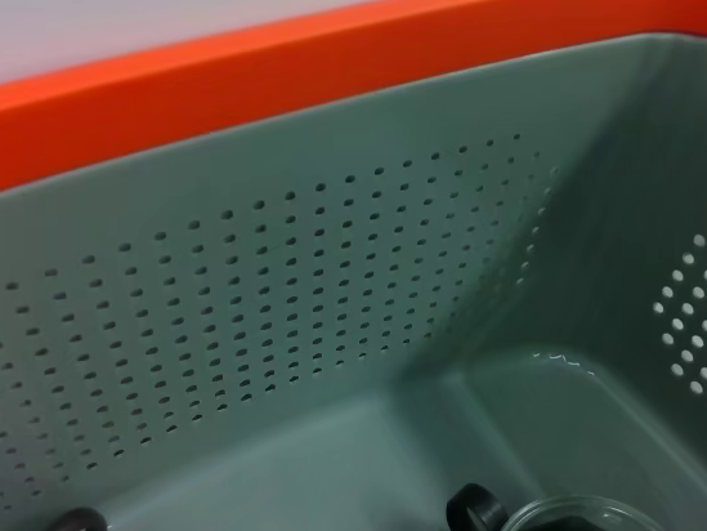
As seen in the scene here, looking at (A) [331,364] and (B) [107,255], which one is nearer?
(B) [107,255]

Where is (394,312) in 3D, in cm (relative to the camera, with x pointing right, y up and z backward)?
(1.7, -1.9, -31.5)

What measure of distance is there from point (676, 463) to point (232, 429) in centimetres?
19.8

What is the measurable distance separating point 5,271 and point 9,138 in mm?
43

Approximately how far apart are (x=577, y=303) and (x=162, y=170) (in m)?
0.21

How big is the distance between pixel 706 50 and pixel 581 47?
0.138 feet

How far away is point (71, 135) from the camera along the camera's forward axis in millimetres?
190

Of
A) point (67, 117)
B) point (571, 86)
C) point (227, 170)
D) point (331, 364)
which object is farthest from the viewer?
point (331, 364)

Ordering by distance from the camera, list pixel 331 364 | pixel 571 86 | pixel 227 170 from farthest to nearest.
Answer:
pixel 331 364, pixel 571 86, pixel 227 170

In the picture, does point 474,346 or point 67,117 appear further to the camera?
point 474,346

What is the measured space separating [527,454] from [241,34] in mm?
234

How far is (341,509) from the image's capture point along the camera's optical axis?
1.088ft

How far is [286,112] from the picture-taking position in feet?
0.70

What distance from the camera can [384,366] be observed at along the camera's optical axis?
1.134 ft

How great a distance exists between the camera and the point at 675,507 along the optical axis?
33.6 cm

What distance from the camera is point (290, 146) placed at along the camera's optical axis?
222 mm

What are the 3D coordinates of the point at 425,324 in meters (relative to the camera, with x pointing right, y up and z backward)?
(0.031, -0.025, -0.333)

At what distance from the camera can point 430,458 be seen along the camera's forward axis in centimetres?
34.8

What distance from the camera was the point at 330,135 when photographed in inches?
8.89

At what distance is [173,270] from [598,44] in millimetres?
148

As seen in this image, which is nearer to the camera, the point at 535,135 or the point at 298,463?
the point at 535,135

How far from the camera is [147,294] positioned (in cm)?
24.3

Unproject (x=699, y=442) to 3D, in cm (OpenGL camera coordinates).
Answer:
(15.2, -7.8, -34.4)
